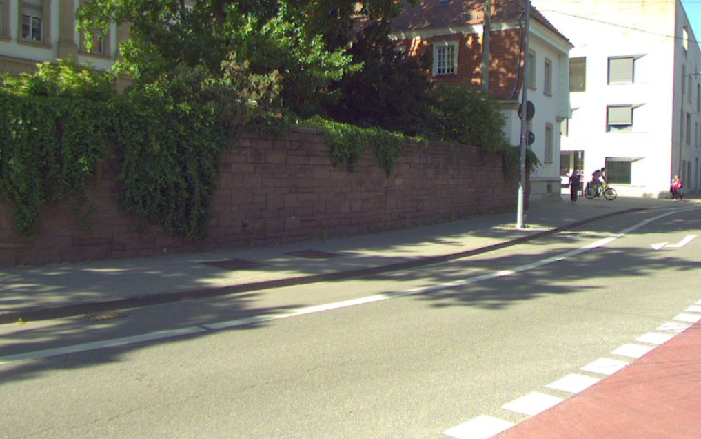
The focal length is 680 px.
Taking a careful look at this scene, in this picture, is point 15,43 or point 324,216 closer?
point 324,216

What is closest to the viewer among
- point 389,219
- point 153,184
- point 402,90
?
point 153,184

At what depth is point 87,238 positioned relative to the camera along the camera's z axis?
10.9 meters

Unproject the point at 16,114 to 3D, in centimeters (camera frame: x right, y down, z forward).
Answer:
(-498, -149, 979)

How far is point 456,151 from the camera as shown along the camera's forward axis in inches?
843

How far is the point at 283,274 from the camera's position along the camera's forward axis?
10.5 metres

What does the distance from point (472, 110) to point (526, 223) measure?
484cm

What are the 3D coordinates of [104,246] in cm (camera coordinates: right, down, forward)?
(-408, 44, 1111)

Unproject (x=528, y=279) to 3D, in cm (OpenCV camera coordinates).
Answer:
(275, 89, 1095)

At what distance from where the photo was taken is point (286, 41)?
53.3ft

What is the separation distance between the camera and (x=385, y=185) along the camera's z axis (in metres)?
17.6

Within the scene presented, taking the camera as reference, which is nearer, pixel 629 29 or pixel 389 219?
pixel 389 219

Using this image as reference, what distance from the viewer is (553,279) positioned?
11067mm

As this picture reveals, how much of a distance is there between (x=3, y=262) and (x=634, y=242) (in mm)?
13850

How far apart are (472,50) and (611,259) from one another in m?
18.9

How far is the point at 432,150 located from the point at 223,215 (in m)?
8.80

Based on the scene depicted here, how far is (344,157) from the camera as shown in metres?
15.7

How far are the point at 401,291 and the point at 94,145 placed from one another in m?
5.30

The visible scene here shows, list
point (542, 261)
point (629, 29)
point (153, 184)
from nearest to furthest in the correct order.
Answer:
point (153, 184)
point (542, 261)
point (629, 29)

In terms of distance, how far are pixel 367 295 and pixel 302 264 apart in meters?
2.58

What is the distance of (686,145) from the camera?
164 feet

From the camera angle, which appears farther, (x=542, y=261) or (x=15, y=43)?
(x=15, y=43)

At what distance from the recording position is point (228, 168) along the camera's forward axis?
12.9 meters
